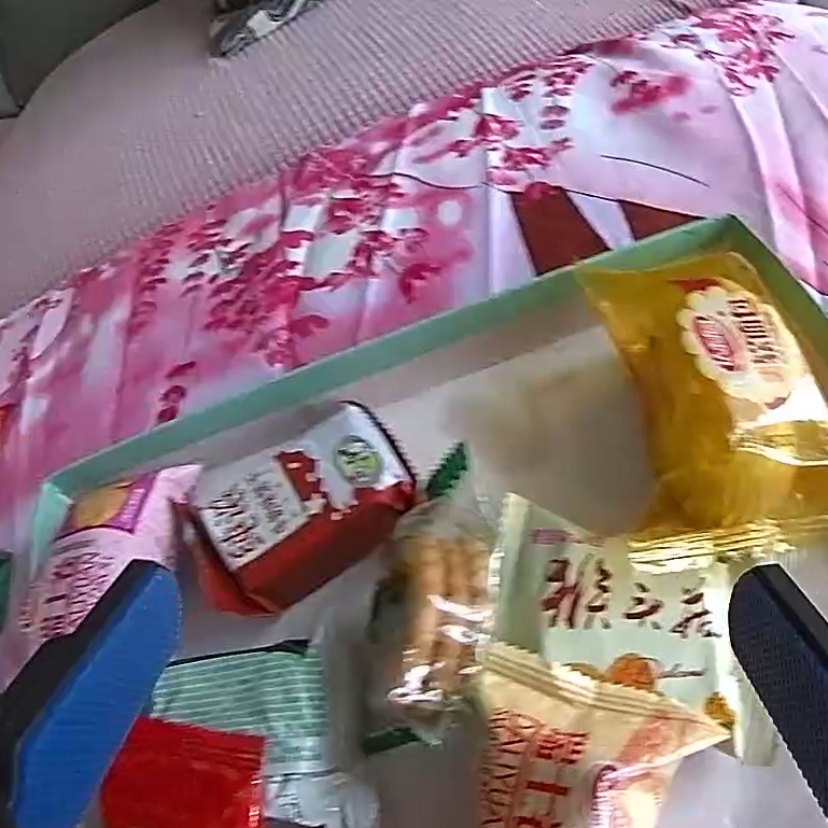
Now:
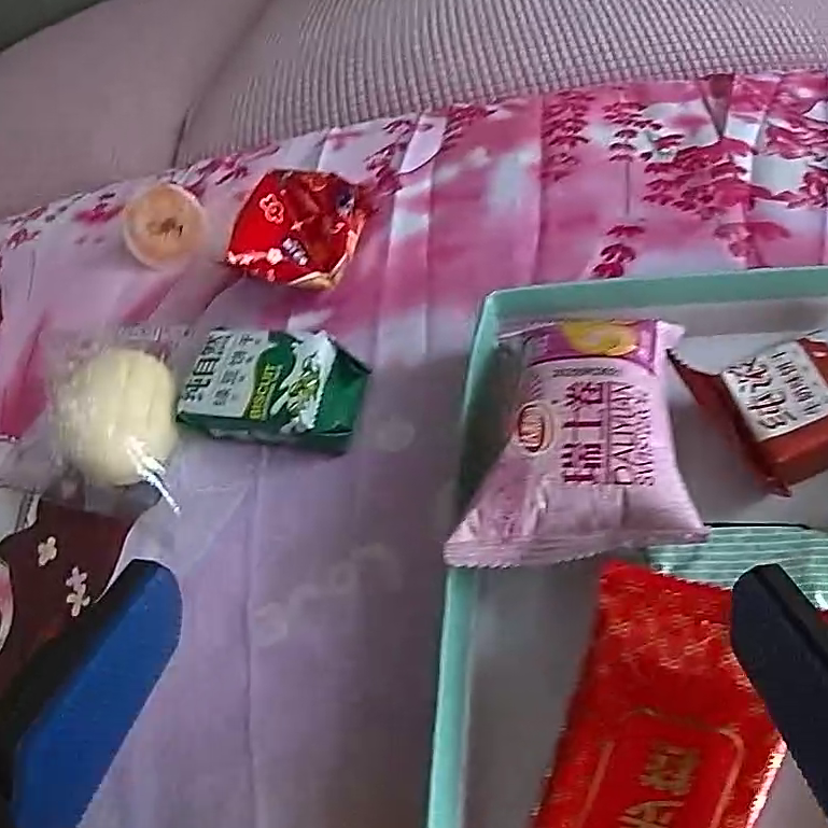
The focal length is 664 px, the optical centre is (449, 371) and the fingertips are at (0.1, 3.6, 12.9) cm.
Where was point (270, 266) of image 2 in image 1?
out of view
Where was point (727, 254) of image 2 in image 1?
[264, 366]
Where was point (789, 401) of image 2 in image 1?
[261, 523]
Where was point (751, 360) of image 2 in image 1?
[232, 489]
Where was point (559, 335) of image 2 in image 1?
[74, 511]
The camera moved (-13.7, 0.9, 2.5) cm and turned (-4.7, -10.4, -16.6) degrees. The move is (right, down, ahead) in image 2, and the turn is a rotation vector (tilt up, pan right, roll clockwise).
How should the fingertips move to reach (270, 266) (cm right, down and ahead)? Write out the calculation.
Same point in image 1: out of view, so can't triangulate
Estimated depth: about 26.2 cm
Right of the camera: about -7.3 cm
Down from the camera: about -4.3 cm
Offset = (right, down, depth) - fingertips = (-7.3, -4.3, 26.2) - (0.1, 3.6, 12.9) = (-7.4, -7.9, 13.3) cm
Between the fingers? no
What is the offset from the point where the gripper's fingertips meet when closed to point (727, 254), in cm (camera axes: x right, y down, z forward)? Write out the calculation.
Same point in image 1: (264, 366)
Lens distortion: too large to triangulate
Estimated depth: about 25.7 cm
Right of the camera: about 11.6 cm
Down from the camera: about -4.9 cm
Offset = (right, down, depth) - fingertips = (11.6, -4.9, 25.7) - (0.1, 3.6, 12.9) = (11.5, -8.5, 12.8) cm
Between the fingers? no
